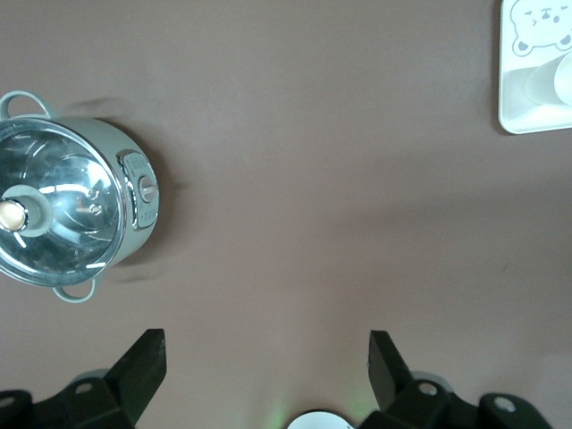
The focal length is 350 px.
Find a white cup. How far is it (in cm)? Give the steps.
Pixel: (549, 82)
Edges: (548, 62), (548, 104)
Size in pixels = 104 - 62 = 42 px
Real size ≈ 5.7 cm
Depth = focal length · real size / size in pixels = 350 · 5.7 / 42 = 47.5 cm
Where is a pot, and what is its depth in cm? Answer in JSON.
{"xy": [80, 188], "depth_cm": 54.7}
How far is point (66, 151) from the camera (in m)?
0.519
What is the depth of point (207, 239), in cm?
62.6
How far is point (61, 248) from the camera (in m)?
0.546
